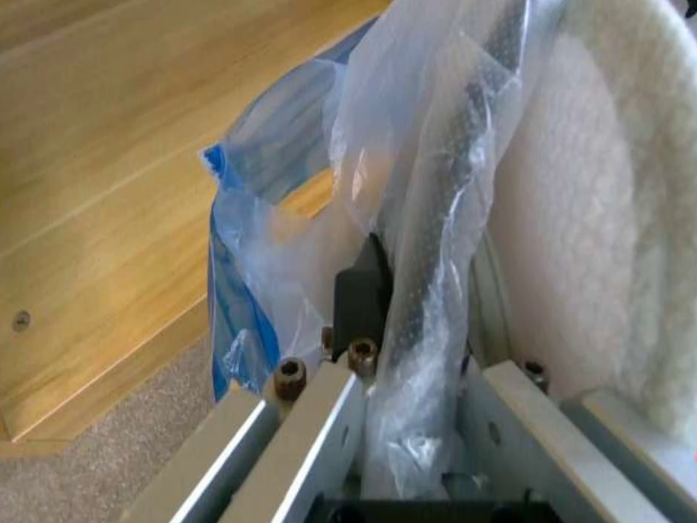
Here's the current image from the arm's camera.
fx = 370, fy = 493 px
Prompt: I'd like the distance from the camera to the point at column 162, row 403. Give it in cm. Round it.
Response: Looks like 39 centimetres.

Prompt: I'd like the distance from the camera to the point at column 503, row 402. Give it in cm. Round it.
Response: Looks like 8 centimetres.

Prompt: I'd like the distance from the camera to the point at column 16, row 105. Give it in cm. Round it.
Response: Looks like 37 centimetres.

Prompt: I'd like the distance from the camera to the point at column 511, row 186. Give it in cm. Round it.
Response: Looks like 12 centimetres.

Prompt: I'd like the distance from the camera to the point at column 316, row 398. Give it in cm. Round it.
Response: Looks like 8 centimetres.

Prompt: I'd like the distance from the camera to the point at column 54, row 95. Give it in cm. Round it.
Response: Looks like 38 centimetres.

